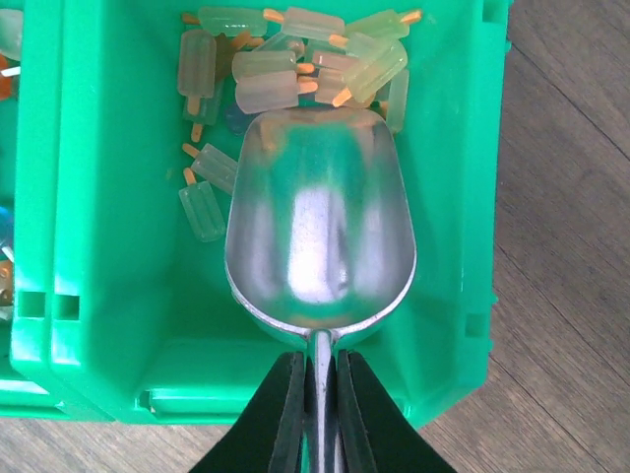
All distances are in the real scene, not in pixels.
* **pixel (308, 174) to pixel (618, 327) straight line:** 7.3 inches
* **pixel (578, 450) depth from viewpoint:** 7.6 inches
* **more distant of pixel (308, 174) / pixel (19, 416):** pixel (19, 416)
* **depth of pixel (572, 316):** 7.5 inches
* **depth of pixel (618, 327):** 7.6 inches
* **camera range to pixel (582, 240):** 7.5 inches
* **real distance pixel (582, 240) to pixel (578, 450):** 4.2 inches
* **pixel (593, 334) z-depth:** 7.6 inches
